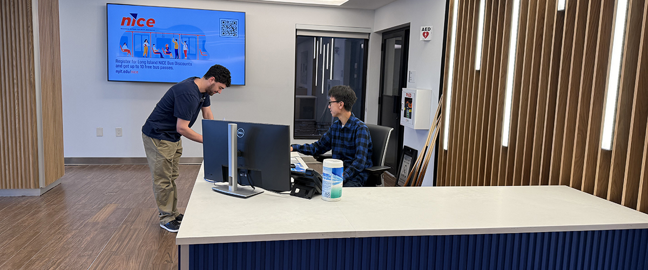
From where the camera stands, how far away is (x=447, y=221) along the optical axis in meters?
1.90

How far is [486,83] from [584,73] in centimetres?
89

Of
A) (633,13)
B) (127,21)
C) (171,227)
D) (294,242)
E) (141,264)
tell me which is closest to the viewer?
(294,242)

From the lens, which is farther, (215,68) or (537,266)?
(215,68)

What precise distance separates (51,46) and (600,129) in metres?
5.16

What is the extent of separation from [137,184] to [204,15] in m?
2.52

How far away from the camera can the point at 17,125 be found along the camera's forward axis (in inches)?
176

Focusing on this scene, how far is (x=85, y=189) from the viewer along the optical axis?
4.95 meters

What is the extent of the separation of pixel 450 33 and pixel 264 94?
136 inches

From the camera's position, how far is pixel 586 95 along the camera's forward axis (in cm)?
243

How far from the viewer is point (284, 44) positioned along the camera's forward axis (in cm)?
653

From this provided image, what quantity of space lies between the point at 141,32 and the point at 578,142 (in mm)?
5520

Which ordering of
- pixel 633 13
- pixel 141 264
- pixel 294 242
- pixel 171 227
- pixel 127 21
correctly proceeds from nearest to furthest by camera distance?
pixel 294 242 → pixel 633 13 → pixel 141 264 → pixel 171 227 → pixel 127 21

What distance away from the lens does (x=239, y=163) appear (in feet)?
7.78

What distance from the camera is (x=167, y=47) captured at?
242 inches

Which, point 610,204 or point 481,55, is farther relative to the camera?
point 481,55

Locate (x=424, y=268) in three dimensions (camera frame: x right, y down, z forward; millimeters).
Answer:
(428, 571, 1885)

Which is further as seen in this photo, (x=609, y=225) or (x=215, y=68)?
(x=215, y=68)

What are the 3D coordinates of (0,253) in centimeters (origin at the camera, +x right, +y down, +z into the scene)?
(-230, 84, 314)

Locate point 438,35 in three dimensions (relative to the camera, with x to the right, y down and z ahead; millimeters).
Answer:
(1192, -1034, 4605)

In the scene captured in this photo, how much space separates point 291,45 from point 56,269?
444 cm

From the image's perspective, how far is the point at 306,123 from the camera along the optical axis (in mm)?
7039

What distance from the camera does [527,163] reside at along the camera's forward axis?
9.41ft
